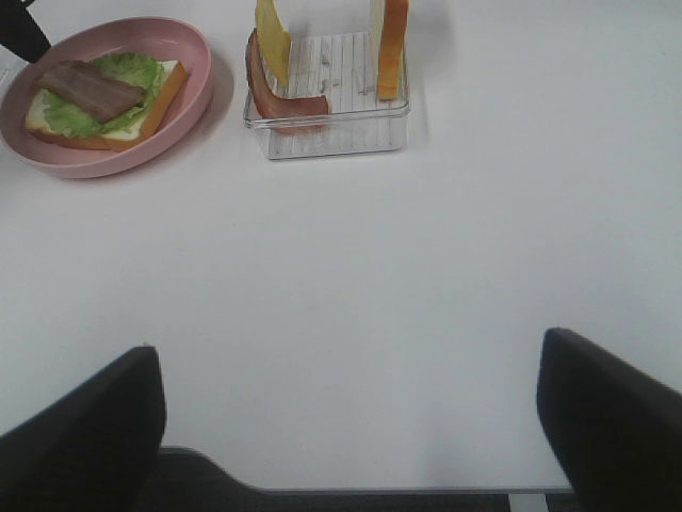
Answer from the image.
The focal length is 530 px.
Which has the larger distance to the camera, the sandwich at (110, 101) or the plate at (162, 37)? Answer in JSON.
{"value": "plate"}

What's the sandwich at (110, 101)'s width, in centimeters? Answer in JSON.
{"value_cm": 13.1}

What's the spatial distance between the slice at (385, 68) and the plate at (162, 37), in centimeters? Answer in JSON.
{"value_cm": 25.3}

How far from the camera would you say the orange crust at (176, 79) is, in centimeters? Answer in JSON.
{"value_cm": 51.2}

